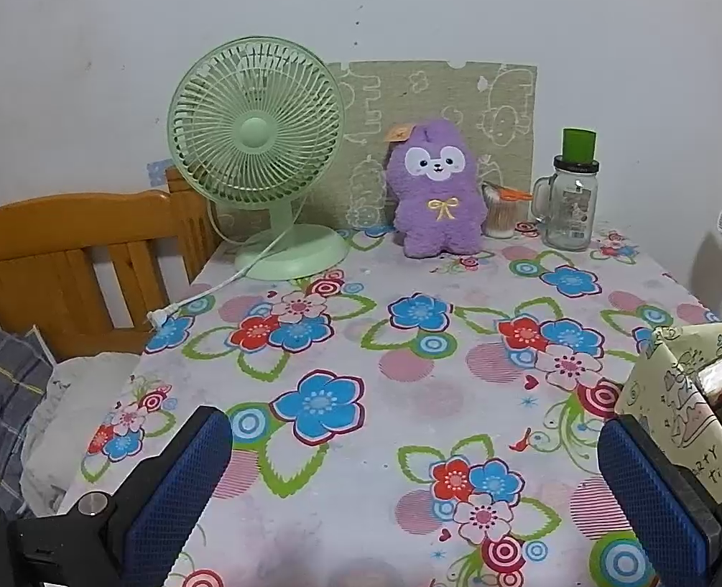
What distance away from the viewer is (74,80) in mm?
624

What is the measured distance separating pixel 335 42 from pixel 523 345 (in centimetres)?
53.7

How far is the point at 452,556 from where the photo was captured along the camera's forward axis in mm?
245

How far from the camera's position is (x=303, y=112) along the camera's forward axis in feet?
1.572

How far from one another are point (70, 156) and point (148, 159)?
0.183 metres

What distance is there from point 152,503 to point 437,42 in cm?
72.1

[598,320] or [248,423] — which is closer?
[248,423]

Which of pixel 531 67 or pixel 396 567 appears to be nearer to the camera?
pixel 396 567

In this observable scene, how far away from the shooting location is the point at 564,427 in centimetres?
33.2

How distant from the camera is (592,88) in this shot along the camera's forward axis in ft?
2.095

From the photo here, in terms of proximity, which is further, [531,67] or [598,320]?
[531,67]

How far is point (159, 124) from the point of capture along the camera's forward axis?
0.677m

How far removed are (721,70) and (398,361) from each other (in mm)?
864

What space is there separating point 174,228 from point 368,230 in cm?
34.5

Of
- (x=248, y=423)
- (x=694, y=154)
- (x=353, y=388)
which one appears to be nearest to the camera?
(x=248, y=423)

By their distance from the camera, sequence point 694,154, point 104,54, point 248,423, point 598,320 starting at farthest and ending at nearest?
point 694,154, point 104,54, point 598,320, point 248,423

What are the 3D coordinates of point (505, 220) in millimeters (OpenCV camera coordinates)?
(232, -119, 681)

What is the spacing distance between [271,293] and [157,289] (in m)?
0.351

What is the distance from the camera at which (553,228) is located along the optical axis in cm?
63.0

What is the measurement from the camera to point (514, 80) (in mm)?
645

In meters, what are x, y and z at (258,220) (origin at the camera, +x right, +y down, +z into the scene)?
(-0.183, -0.127, 0.765)

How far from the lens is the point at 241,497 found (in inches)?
11.77

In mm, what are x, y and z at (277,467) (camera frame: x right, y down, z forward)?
(-68, 136, 325)
